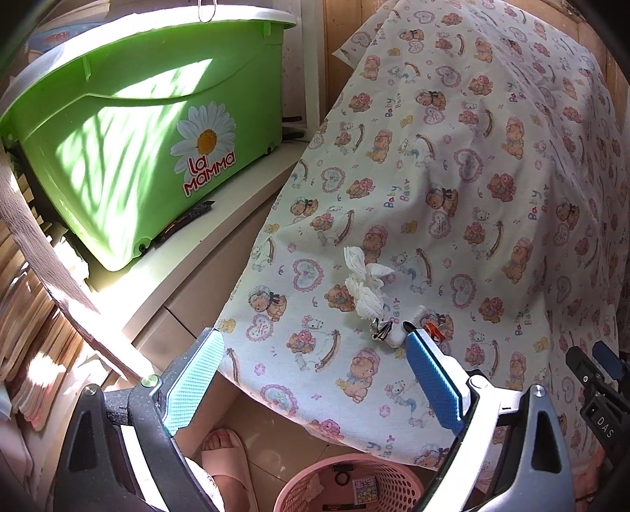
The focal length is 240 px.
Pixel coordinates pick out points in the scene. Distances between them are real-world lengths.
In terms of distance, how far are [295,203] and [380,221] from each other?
0.118 metres

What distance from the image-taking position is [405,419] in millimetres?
155

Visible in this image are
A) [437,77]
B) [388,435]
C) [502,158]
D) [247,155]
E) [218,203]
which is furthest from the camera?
[247,155]

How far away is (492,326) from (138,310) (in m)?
0.384

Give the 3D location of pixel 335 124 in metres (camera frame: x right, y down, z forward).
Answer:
(0.030, -0.190, 0.292)

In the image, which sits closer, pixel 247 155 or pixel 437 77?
pixel 437 77

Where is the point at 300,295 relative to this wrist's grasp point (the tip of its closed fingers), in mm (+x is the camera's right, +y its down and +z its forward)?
(-13, -3, 108)

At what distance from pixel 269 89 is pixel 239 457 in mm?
750

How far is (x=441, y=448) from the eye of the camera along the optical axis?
0.432 ft

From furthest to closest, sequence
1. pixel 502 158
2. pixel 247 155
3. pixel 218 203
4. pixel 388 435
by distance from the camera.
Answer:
pixel 247 155 → pixel 218 203 → pixel 502 158 → pixel 388 435

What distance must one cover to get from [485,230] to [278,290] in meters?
0.227

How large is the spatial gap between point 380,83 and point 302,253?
0.826 feet

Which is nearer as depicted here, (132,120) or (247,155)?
(132,120)

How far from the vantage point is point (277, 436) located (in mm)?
468

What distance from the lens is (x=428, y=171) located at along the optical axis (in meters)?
0.212

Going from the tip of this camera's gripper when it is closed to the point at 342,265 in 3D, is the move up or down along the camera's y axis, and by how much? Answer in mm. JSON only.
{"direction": "up", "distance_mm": 32}

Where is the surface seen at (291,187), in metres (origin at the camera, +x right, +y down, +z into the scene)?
(-0.030, -0.103, 0.318)

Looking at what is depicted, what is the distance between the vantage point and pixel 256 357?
197 millimetres

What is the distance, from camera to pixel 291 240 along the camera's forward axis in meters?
0.263

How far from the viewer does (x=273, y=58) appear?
284 millimetres

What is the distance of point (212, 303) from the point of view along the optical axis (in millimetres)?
330

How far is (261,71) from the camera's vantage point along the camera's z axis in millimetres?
282

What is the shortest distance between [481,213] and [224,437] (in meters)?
0.650

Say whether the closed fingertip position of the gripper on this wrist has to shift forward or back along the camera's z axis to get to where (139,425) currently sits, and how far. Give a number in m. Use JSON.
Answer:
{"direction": "back", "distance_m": 0.086}

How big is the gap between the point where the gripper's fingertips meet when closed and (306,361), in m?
0.082

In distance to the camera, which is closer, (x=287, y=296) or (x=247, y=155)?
(x=287, y=296)

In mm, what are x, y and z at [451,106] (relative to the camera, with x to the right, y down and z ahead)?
(160, -180, 202)
